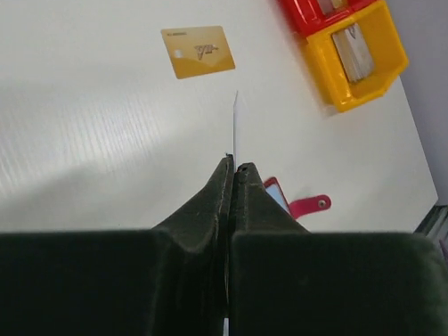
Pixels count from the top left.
Q1. Determine whether the gold-tan credit card is wider than 3 inches. (Y/N)
A1. N

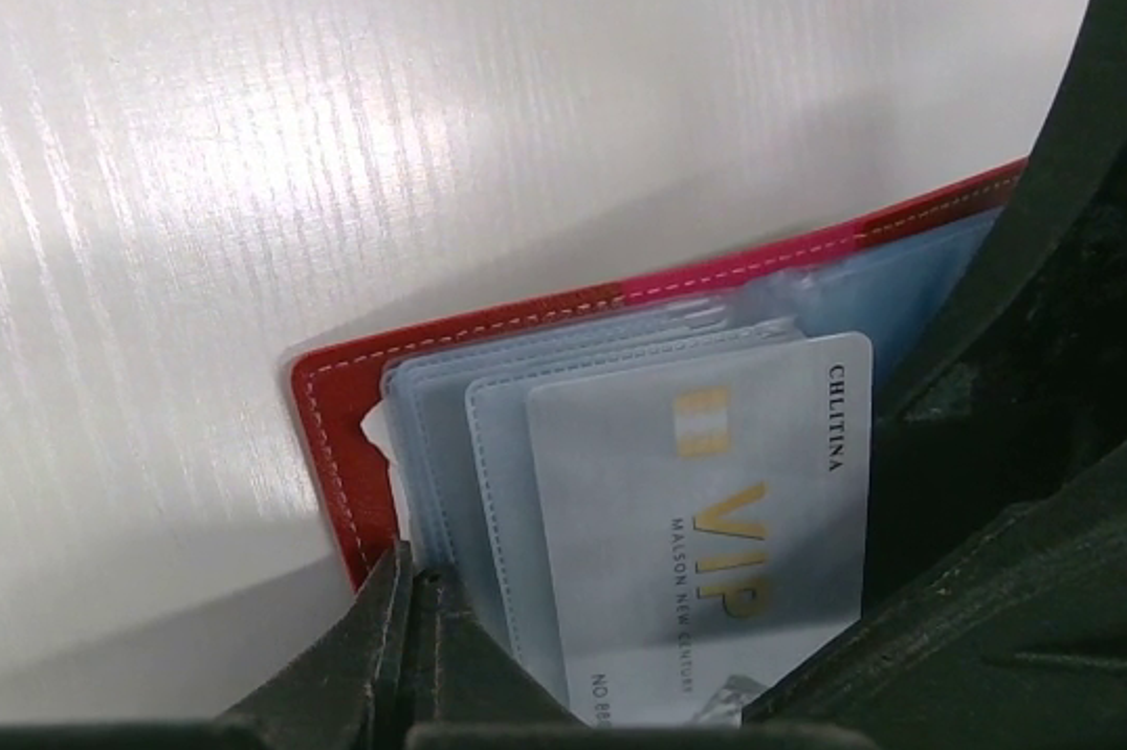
Q2. Determine whether the silver-grey VIP card near 702,480 is wider than 0.9 inches. (Y/N)
A2. Y

